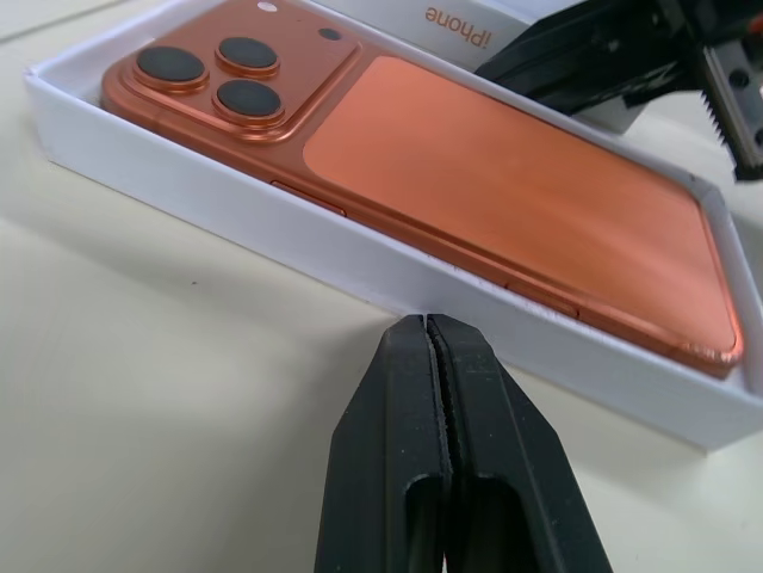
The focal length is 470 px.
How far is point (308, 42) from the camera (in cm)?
13.2
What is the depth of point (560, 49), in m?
0.154
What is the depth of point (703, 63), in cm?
14.0
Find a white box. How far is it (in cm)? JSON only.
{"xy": [656, 390], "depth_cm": 9.9}
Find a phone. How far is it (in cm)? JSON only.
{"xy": [277, 92], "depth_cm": 11.1}
